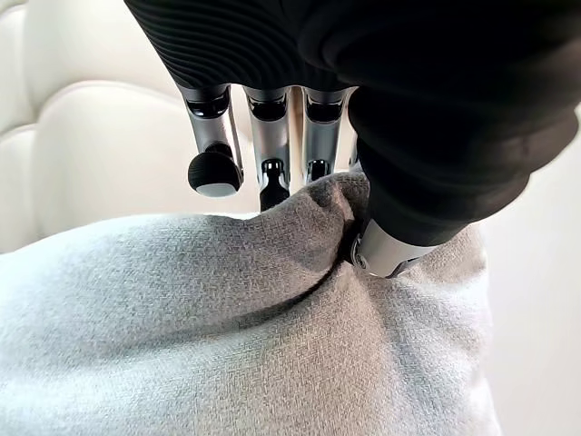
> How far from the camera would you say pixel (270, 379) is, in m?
0.087 m.
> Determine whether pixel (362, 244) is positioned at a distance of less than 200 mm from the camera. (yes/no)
Yes.
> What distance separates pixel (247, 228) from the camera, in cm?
8.4 cm.
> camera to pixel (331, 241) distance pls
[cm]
9.4 cm.
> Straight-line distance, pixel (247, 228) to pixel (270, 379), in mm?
47 mm.
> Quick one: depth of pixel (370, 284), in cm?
10.3 cm.
